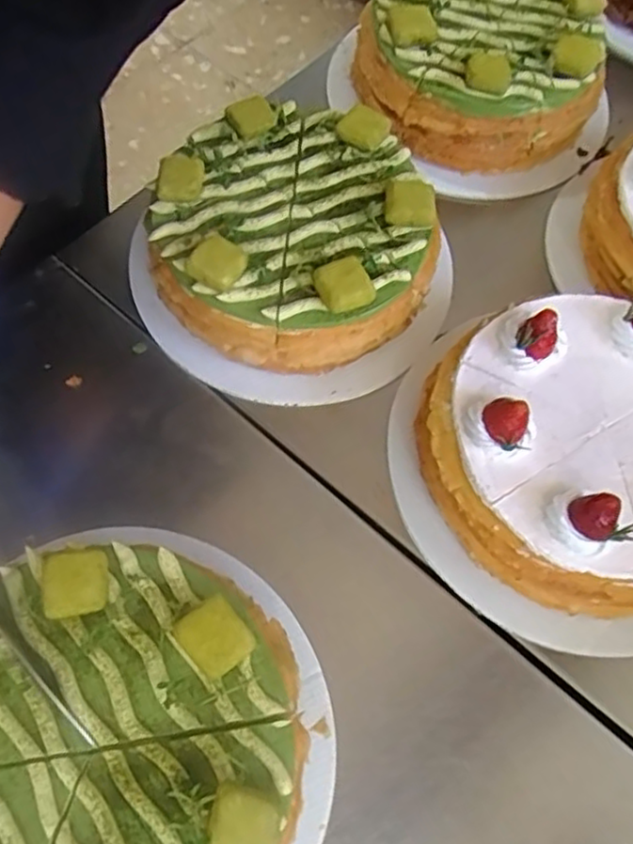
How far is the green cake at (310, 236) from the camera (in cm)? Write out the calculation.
Opposite edges: (146, 234), (443, 234)
True span: about 18.8 cm
Span in pixels = 443 - 146 = 297 px
Focal length: about 690 px
Distance = focal length * true span / span in pixels = 690 * 18.8 / 297 = 43.7 cm
